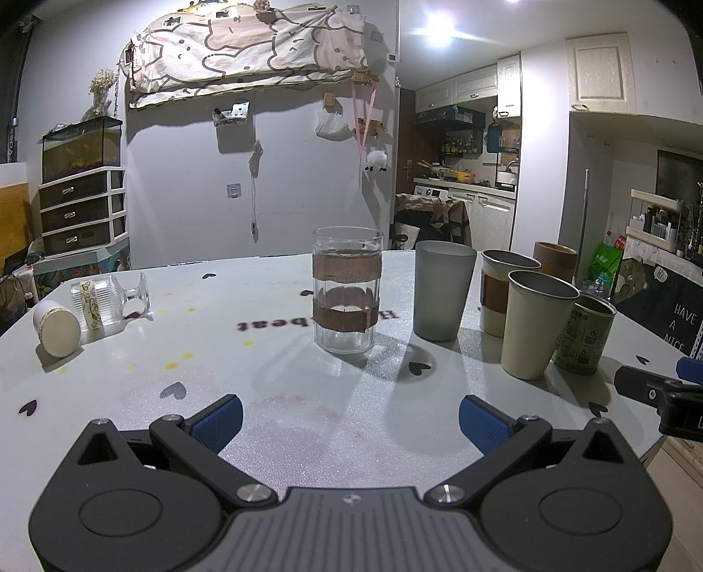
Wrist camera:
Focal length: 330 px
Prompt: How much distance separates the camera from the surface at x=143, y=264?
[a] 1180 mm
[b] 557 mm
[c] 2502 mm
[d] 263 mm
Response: [a] 1180 mm

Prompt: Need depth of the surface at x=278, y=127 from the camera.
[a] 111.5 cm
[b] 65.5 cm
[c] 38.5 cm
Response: [a] 111.5 cm

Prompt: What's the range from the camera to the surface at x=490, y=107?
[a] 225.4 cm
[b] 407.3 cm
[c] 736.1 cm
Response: [a] 225.4 cm

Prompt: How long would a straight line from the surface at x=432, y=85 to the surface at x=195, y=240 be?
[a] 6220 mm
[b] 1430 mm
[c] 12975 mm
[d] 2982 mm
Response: [d] 2982 mm

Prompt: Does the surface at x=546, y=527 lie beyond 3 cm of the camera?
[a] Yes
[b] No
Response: [a] Yes

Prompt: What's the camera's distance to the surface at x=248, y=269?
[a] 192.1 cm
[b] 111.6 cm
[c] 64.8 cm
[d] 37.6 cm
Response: [c] 64.8 cm

